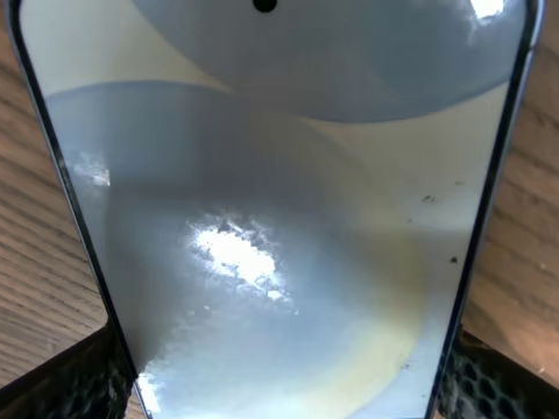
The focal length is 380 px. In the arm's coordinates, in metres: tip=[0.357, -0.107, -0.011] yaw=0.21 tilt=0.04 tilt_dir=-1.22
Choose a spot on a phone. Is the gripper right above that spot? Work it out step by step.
Phone: pixel (278, 129)
Where the gripper would land: (284, 343)
Gap right in the picture: about -0.001 m
Gap up in the picture: about 0.056 m
Picture right, in the arm's axes = (cos(yaw), sin(yaw)) = (cos(0.21), sin(0.21)) = (0.978, 0.208)
Picture up, in the arm's axes = (-sin(yaw), cos(yaw)) = (-0.208, 0.978)
Move = gap right * picture right + gap up * picture up = -0.001 * (0.978, 0.208) + 0.056 * (-0.208, 0.978) = (-0.013, 0.055) m
Goal = tip + move = (0.357, -0.107) + (-0.013, 0.055) = (0.344, -0.052) m
Length of the move = sqrt((-0.013)^2 + 0.055^2) = 0.057 m
Lined up (within 0.02 m)? 0.057 >= 0.02, so no
